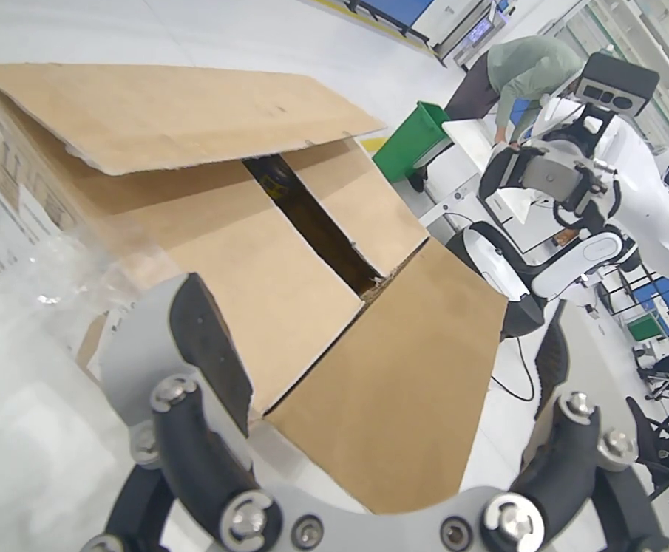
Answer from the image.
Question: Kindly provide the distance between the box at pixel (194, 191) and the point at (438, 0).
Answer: approx 517 centimetres

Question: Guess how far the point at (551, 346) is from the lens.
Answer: It's 10 centimetres away.

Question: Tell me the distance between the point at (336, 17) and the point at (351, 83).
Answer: About 95 centimetres apart.

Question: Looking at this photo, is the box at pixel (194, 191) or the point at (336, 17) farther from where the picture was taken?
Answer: The farther one is the point at (336, 17).

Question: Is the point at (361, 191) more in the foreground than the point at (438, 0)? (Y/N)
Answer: Y.

